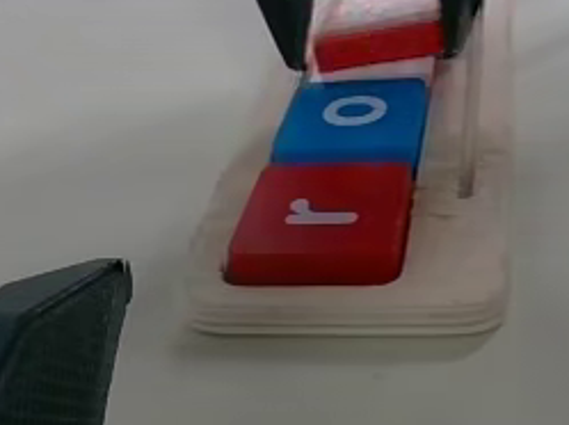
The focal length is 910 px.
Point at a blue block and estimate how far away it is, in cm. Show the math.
Pixel: (337, 122)
Edge pixels: (285, 120), (424, 124)
Size in the image = √((424 - 285)² + (124 - 120)²) = 139 px
Actual size ≈ 3.5 cm
Distance from the camera = focal length · actual size / size in the image = 910 · 3.5 / 139 = 22.9 cm
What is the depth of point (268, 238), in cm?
18.6
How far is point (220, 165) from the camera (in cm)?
23.7
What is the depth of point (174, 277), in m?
0.20
